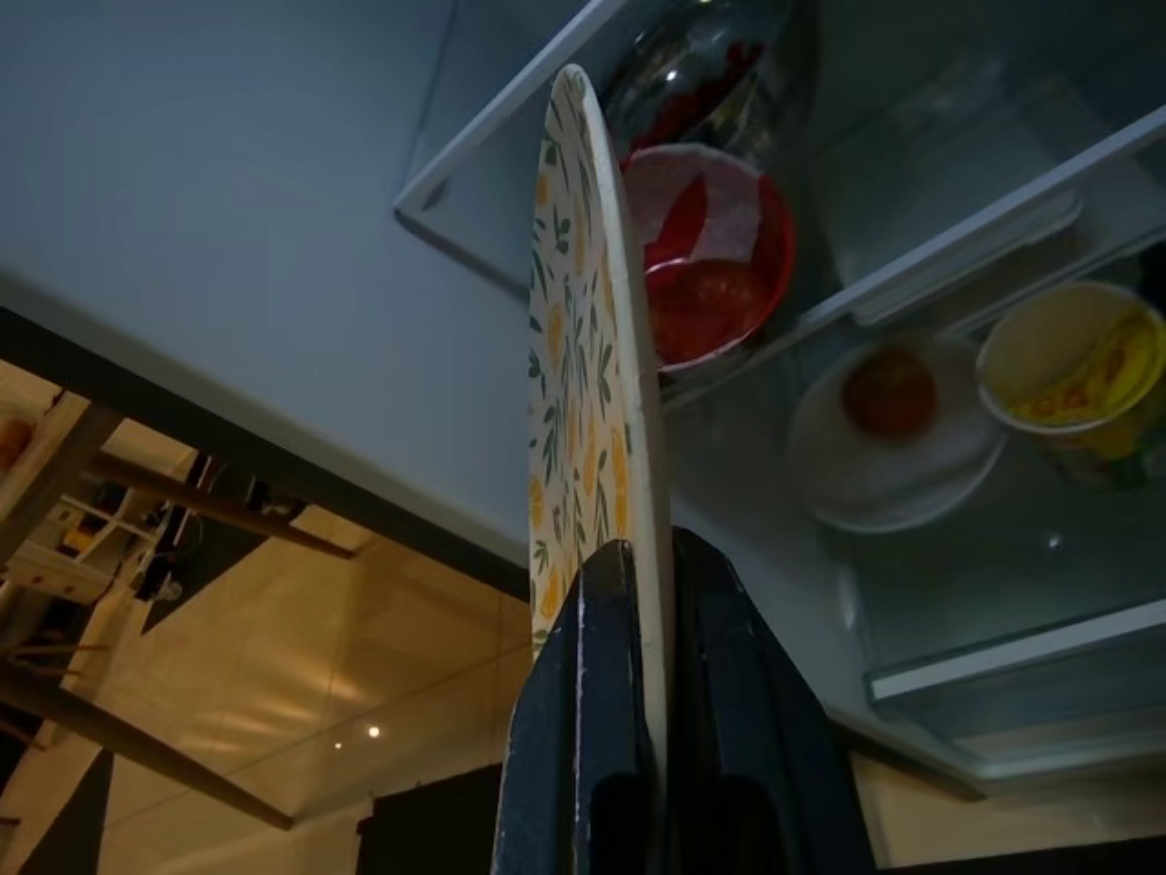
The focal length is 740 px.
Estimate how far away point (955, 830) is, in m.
0.669
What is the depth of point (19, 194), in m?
0.214
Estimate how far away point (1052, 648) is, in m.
0.404
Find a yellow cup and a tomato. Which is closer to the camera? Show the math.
Yellow cup: at (1075, 374), depth ≈ 39.3 cm
Tomato: at (893, 391), depth ≈ 51.9 cm
Depths: 39.3 < 51.9
Closer: yellow cup
